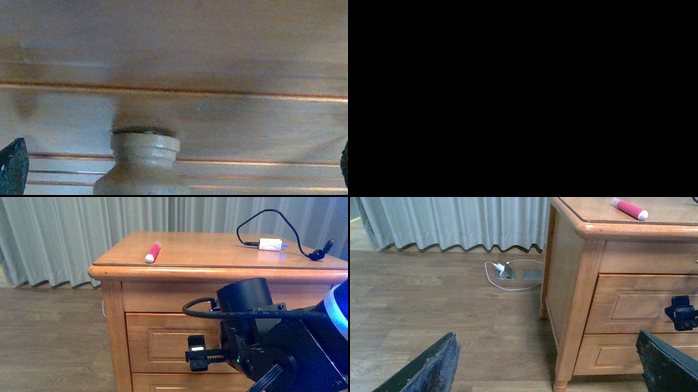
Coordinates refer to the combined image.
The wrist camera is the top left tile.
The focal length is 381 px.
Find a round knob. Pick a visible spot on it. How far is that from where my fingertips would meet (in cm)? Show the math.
Where the fingertips would meet: pixel (177, 148), depth ≈ 10.0 cm
Round knob: pixel (139, 178), depth ≈ 9.2 cm
Forward = object depth − fingertip depth = 9.2 − 10.0 = -0.8 cm
Right of the fingertips ≈ -1.0 cm
Down from the fingertips ≈ 0.5 cm
Total distance = √(forward² + right² + down²) = √((-0.8)² + (-1.0)² + 0.5²) = 1.4 cm
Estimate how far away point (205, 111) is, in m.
0.086
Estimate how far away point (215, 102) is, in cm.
8.1
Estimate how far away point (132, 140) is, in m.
0.094
